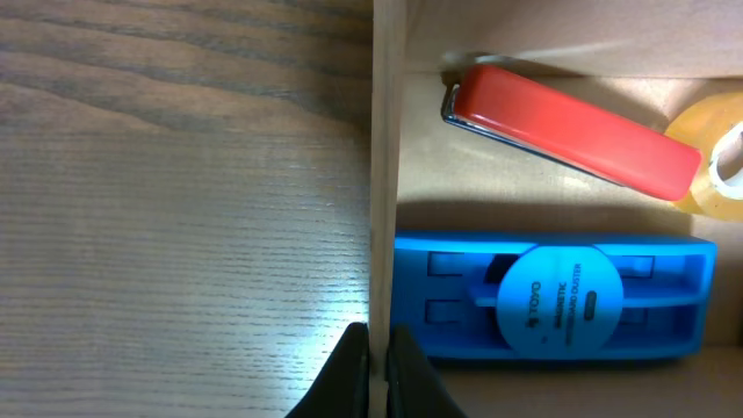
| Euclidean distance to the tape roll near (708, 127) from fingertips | 0.16 meters |
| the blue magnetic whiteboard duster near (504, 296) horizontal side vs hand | right |
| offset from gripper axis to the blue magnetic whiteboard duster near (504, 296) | right: 0.05 meters and down: 0.02 meters |
